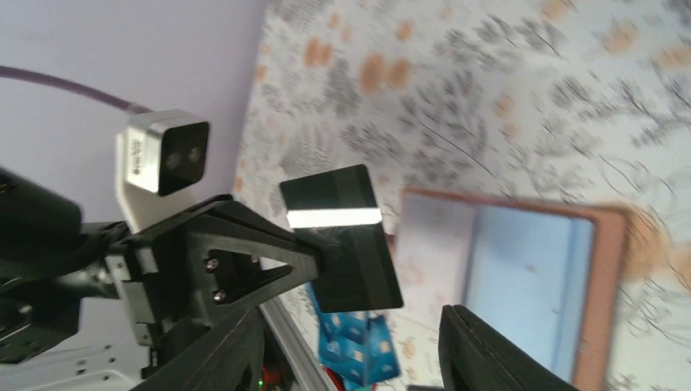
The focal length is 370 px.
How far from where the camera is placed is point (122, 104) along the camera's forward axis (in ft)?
1.945

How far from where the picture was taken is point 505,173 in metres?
0.238

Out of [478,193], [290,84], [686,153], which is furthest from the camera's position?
[290,84]

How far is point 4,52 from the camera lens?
501 millimetres

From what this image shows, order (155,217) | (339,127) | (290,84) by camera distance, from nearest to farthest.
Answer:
(155,217)
(339,127)
(290,84)

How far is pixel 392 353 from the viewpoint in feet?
1.025

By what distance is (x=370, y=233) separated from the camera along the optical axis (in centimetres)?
19.2

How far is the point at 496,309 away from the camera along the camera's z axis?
226 millimetres

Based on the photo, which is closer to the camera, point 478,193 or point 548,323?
point 548,323

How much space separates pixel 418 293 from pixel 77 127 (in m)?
0.593

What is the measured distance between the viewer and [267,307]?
0.520 meters

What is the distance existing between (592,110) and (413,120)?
139 millimetres

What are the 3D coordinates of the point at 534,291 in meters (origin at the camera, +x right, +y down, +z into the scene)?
(0.109, 0.055, 0.207)

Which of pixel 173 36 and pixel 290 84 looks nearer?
pixel 290 84

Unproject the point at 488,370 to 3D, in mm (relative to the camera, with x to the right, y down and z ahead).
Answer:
(25, 31, 64)

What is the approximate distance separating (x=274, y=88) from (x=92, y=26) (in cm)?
27.9

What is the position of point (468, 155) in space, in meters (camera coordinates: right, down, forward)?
(0.089, -0.029, 0.263)

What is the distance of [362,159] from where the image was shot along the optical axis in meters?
0.371

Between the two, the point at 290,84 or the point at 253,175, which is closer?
the point at 290,84

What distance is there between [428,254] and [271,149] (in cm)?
36.3

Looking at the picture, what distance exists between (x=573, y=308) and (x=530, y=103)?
12.4 cm

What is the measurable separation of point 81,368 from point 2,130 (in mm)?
377

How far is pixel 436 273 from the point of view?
263 mm
